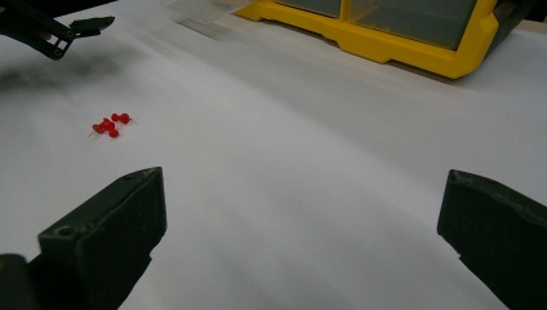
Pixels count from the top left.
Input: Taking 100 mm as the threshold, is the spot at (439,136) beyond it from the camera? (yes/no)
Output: yes
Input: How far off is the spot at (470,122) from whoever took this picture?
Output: 210 mm
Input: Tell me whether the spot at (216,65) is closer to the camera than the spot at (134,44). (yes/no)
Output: yes
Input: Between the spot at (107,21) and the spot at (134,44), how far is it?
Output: 73 mm
